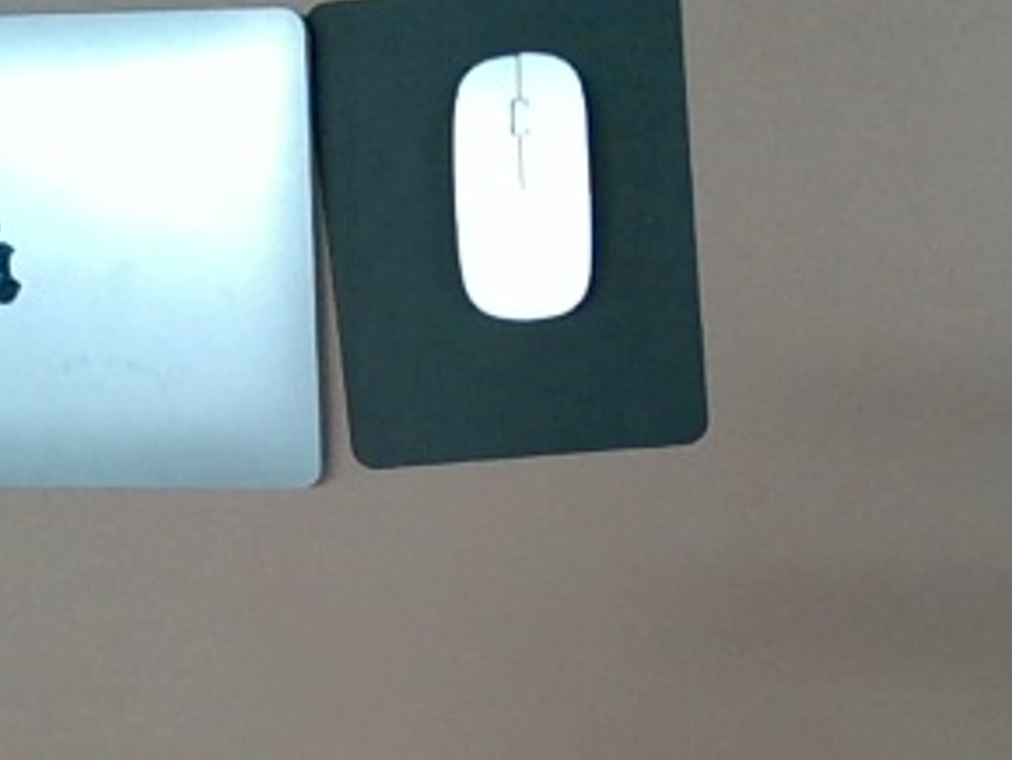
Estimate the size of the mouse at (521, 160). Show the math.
Actual size ≈ 11.4 cm
Opposite edges: (521, 54), (521, 320)
Size in pixels = 320 - 54 = 266 px
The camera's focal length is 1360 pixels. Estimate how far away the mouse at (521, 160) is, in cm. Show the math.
Distance = focal length · actual size / size in pixels = 1360 · 11.4 / 266 = 58.3 cm
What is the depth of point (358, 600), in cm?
64.4
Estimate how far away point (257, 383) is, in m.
0.62
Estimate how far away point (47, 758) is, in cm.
67.0
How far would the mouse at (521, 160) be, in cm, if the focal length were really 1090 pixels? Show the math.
Distance = focal length · actual size / size in pixels = 1090 · 11.4 / 266 = 46.7 cm
